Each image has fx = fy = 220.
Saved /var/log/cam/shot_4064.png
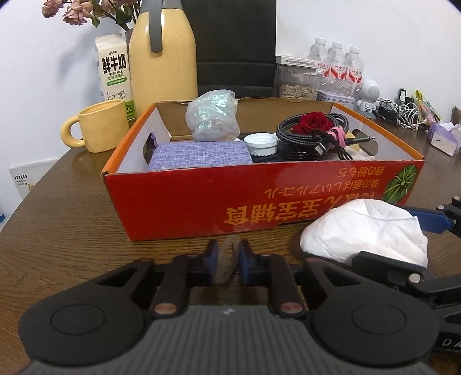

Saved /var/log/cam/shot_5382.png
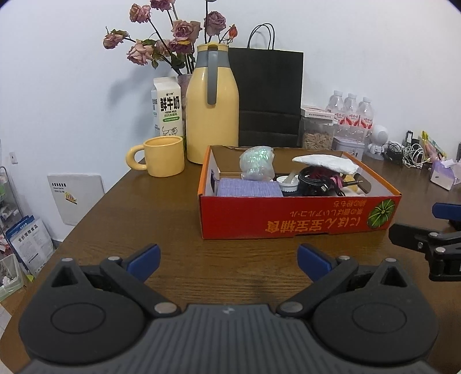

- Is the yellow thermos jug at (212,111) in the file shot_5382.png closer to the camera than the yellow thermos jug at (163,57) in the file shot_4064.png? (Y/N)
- N
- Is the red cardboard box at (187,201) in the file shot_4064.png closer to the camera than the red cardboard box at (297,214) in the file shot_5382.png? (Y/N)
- Y
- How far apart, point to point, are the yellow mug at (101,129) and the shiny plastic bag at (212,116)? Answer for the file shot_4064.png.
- Around 0.232 m
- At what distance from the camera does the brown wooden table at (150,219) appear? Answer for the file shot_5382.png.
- Around 0.341 m
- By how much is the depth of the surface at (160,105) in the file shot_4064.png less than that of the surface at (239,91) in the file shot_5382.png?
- 0.284 m
